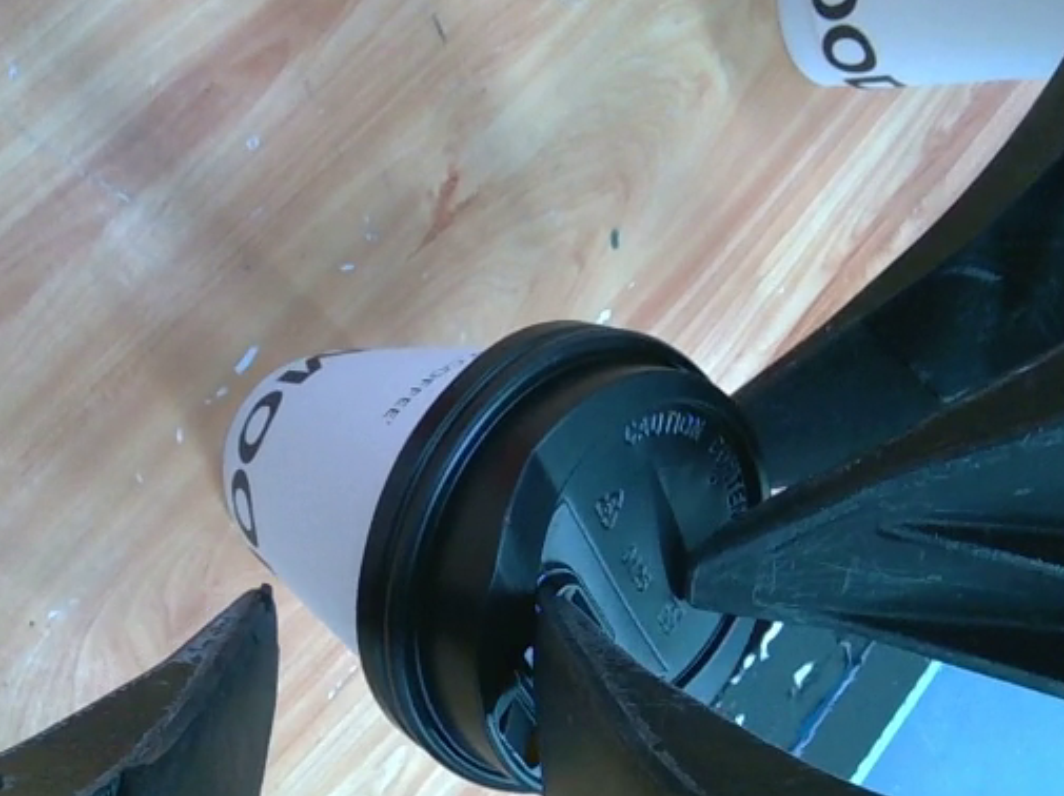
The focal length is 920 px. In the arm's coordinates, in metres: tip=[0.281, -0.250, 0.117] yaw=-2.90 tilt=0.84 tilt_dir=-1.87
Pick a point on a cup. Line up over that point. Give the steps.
Cup: at (877, 38)
Spot straight below the gripper: (404, 608)
Gap right in the picture ≈ 0.218 m
Gap up in the picture ≈ 0.138 m
Picture right, in the arm's axes = (cos(yaw), sin(yaw)) = (cos(-2.90), sin(-2.90)) = (-0.971, -0.239)
Picture up, in the arm's axes = (-sin(yaw), cos(yaw)) = (0.239, -0.971)
Move = gap right * picture right + gap up * picture up = 0.218 * (-0.971, -0.239) + 0.138 * (0.239, -0.971) = (-0.179, -0.186) m
New position = tip + move = (0.281, -0.250) + (-0.179, -0.186) = (0.102, -0.436) m
Distance to move = sqrt((-0.179)^2 + (-0.186)^2) = 0.258 m
Lined up already (within 0.02 m)? 0.258 >= 0.02, so no
